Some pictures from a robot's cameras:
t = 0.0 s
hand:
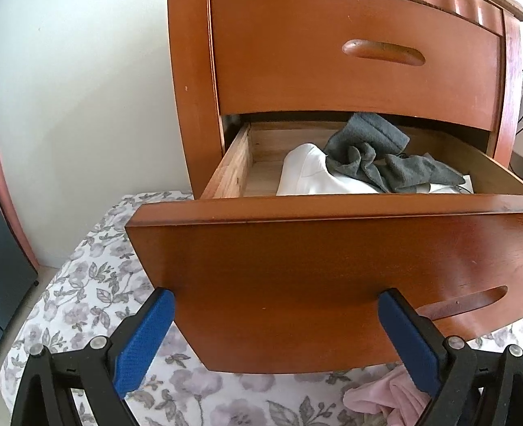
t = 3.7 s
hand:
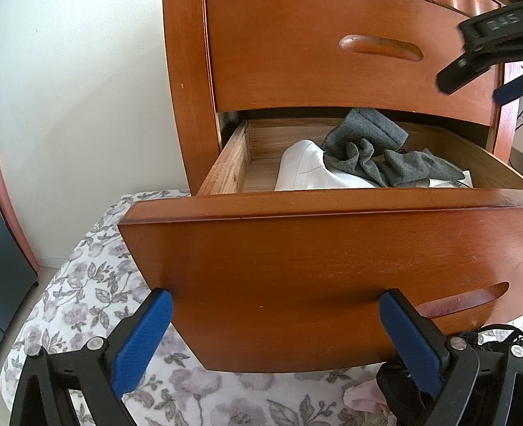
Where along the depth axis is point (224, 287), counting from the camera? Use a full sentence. Seen from the camera, point (224, 287) lies at a depth of 110 mm.
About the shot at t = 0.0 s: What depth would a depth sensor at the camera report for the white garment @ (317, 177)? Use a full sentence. Looking through the camera, the white garment @ (317, 177) is about 232 mm away.
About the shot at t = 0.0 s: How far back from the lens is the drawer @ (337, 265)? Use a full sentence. The depth of the drawer @ (337, 265) is 100 mm.
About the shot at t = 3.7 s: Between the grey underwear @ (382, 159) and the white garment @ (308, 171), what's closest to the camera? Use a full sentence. The grey underwear @ (382, 159) and the white garment @ (308, 171) differ in depth, and the closer of them is the white garment.
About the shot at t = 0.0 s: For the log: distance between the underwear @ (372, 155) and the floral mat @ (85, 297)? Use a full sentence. The distance separating the underwear @ (372, 155) and the floral mat @ (85, 297) is roughly 552 mm.
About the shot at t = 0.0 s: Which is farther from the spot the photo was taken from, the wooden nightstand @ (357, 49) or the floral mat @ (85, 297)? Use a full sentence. Comparing the floral mat @ (85, 297) and the wooden nightstand @ (357, 49), the more distant object is the floral mat.
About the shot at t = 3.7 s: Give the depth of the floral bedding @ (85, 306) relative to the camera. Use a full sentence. In camera coordinates, the floral bedding @ (85, 306) has a depth of 373 mm.
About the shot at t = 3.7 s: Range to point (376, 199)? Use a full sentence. Point (376, 199) is at a depth of 88 mm.
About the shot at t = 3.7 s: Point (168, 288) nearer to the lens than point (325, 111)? Yep
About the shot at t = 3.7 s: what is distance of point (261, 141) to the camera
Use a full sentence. From where the picture was taken, point (261, 141) is about 385 mm away.
